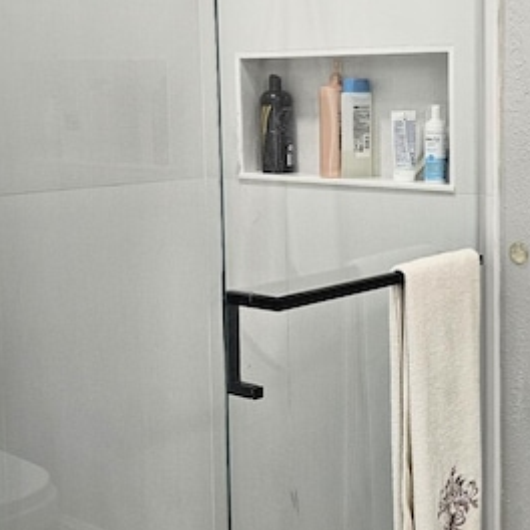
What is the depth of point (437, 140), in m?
1.998
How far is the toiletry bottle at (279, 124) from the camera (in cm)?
174.7
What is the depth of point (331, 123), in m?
1.850
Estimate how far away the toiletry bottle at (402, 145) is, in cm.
197.9
